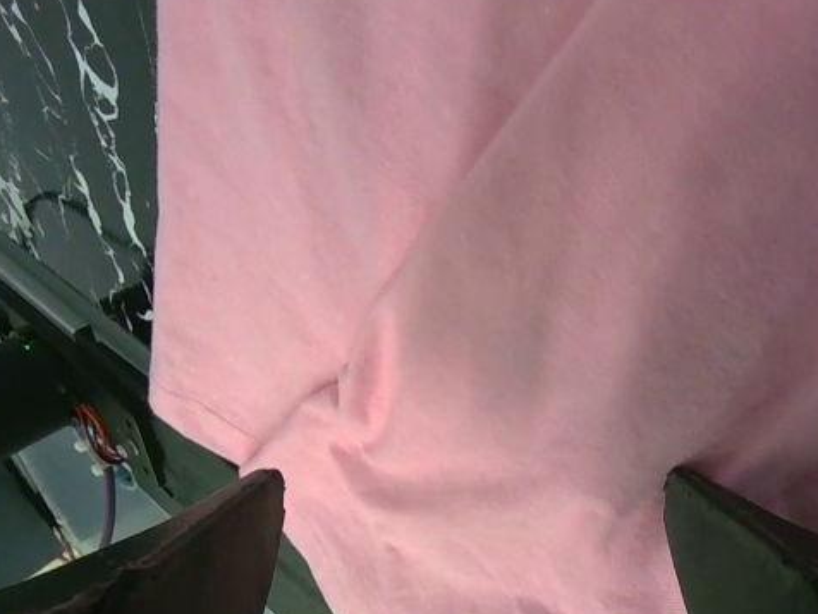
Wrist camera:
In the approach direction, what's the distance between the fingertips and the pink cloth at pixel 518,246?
roughly 3.0 centimetres
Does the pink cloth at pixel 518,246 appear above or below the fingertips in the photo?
above
